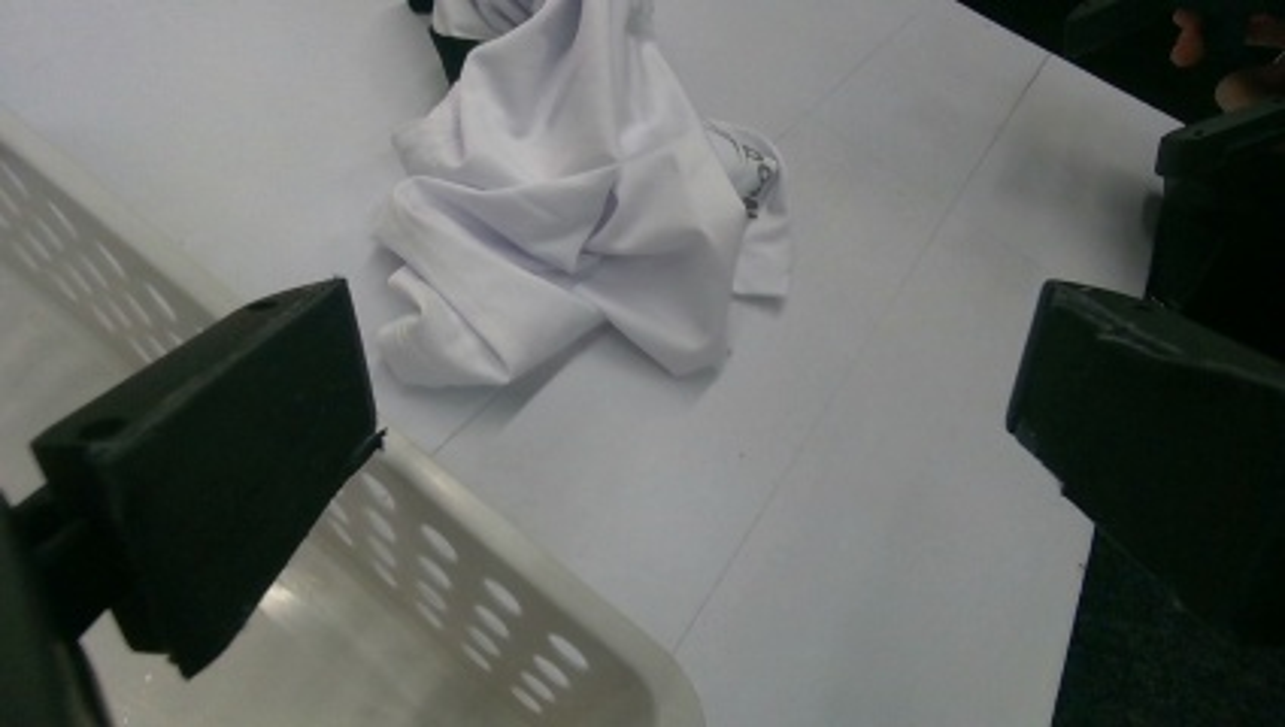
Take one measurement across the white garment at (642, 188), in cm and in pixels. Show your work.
Actual span: about 14.9 cm
Edges: (391, 195), (779, 185)
Span in the image = sqrt((779 - 391)^2 + (195 - 185)^2) = 388 px
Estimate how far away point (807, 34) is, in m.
0.412
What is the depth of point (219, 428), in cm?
6.3
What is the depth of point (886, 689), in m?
0.197
